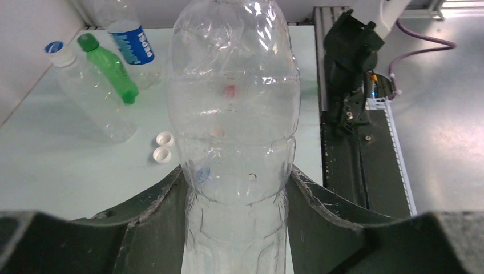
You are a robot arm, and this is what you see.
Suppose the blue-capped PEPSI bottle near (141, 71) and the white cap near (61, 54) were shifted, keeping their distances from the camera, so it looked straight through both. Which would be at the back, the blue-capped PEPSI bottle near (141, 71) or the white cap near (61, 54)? The blue-capped PEPSI bottle.
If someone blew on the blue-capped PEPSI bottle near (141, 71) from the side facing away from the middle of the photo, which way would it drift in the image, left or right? Right.
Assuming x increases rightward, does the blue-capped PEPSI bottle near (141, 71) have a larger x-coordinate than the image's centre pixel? No.
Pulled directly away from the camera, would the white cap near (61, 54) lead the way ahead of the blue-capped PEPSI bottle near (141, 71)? No.
